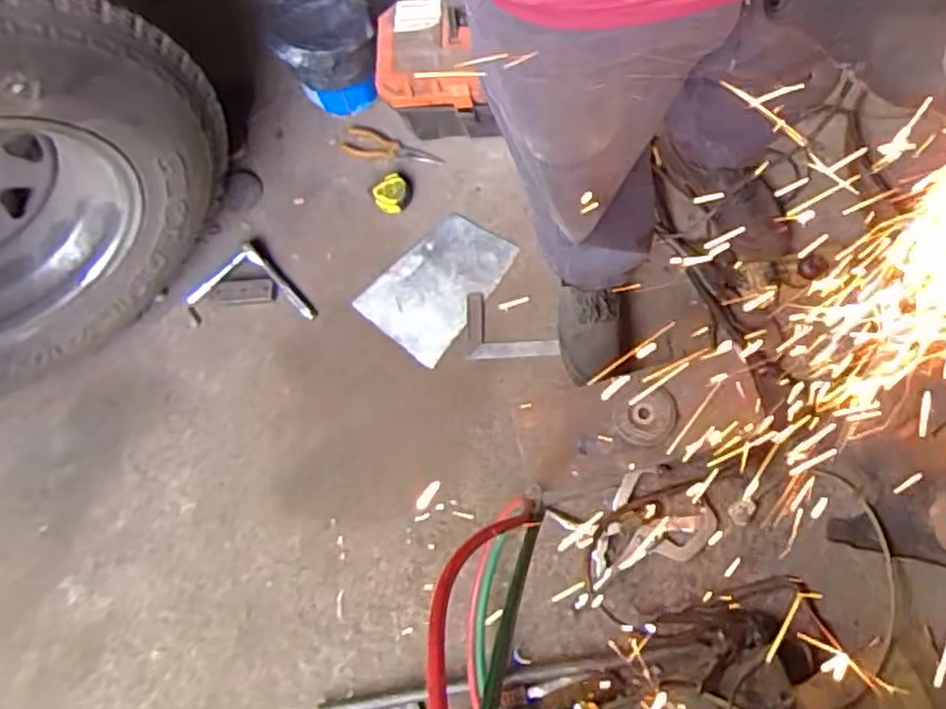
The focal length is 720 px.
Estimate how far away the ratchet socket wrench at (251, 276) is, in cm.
129.1
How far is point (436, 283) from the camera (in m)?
1.295
